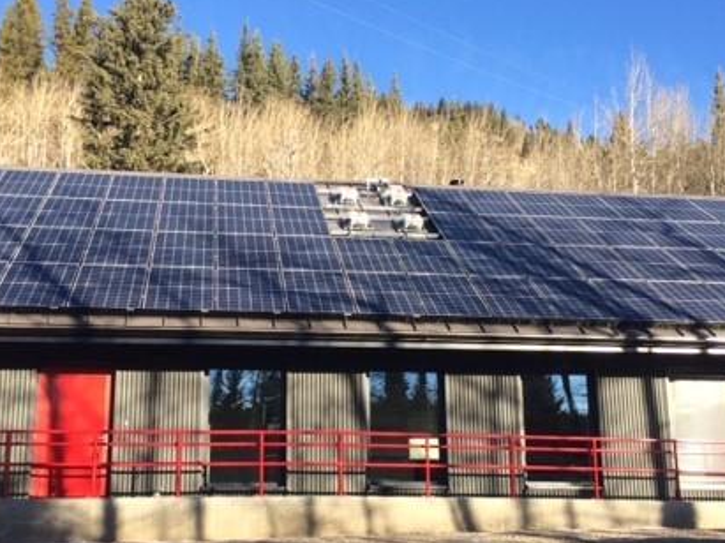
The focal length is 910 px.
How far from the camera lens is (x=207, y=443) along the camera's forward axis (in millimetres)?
13142

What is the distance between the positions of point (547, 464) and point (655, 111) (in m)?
39.5

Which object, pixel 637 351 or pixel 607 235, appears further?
pixel 607 235

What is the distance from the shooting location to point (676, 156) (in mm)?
49238

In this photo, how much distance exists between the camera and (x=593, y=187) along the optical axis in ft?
176

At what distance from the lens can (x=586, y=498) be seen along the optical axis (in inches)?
564

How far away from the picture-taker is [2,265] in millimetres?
14009

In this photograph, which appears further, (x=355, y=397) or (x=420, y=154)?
(x=420, y=154)

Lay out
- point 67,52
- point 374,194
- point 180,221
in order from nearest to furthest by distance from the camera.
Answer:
point 180,221, point 374,194, point 67,52

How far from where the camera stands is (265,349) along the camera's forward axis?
14.0 metres

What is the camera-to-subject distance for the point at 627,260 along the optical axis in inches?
664

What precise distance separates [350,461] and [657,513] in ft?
15.3

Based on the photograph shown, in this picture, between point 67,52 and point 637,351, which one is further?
point 67,52

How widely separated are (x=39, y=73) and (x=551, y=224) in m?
58.4

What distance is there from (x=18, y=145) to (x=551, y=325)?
46.3m

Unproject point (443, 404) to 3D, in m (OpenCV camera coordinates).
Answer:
(1.31, 2.15, 14.56)

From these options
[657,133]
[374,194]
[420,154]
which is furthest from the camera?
[420,154]

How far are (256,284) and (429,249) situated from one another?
12.2 feet

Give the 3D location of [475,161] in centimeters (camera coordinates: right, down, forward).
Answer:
(750, -730, 6115)

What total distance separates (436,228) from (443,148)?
4677 centimetres

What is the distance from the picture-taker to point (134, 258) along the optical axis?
14783 mm

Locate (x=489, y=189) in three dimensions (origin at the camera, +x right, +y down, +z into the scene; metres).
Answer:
(2.90, -1.86, 20.95)

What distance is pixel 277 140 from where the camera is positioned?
189ft
